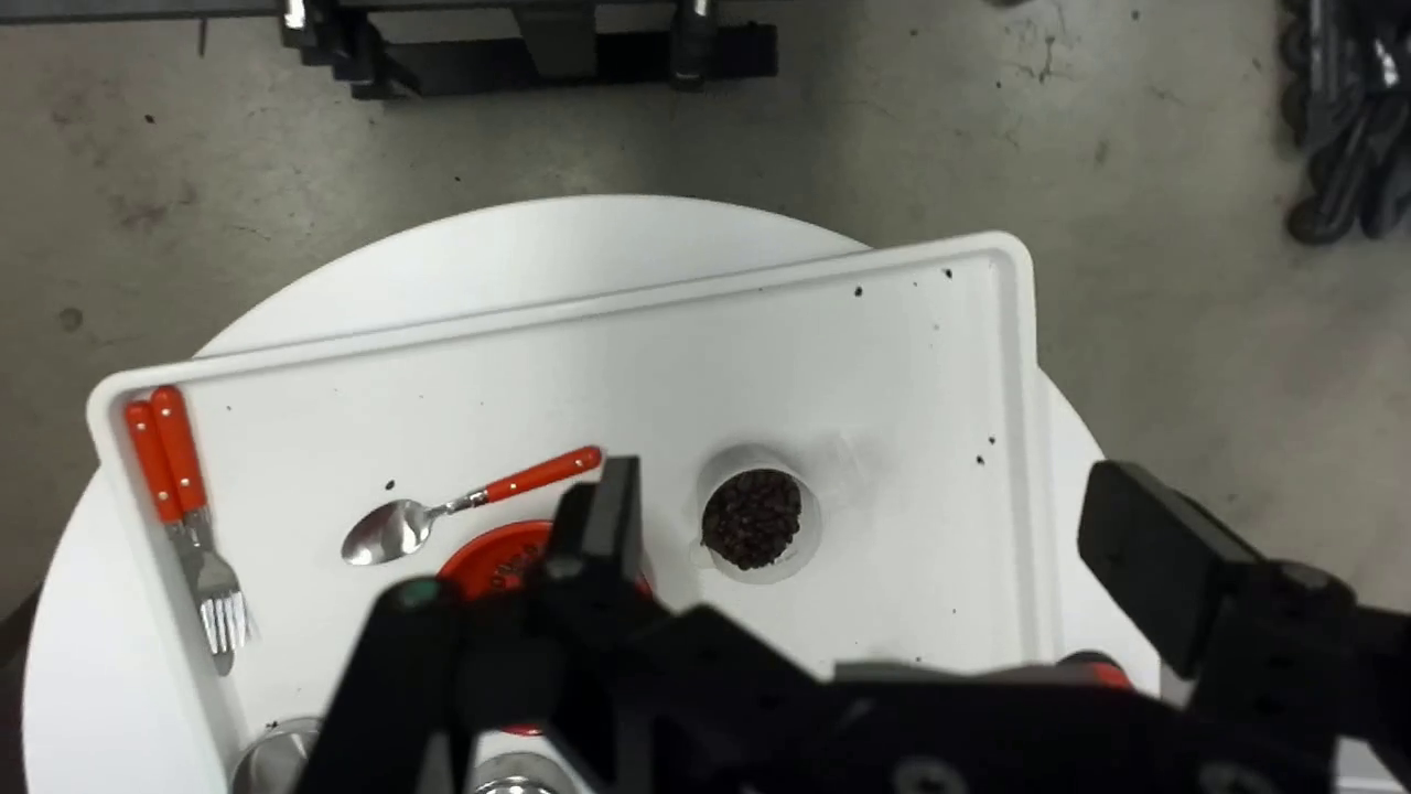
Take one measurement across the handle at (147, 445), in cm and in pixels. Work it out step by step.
Actual size ≈ 8.9 cm
Edge pixels: (134, 400), (169, 521)
Apparent size = √((169 − 134)² + (521 − 400)²) = 126 px
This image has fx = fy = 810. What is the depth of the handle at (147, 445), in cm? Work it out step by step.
Depth = focal length × actual size / apparent size = 810 × 8.9 / 126 = 57.2 cm
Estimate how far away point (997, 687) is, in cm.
9.7
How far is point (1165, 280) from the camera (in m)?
1.38
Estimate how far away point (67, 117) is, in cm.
124.1
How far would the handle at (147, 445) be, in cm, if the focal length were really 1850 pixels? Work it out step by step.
Depth = focal length × actual size / apparent size = 1850 × 8.9 / 126 = 130.7 cm
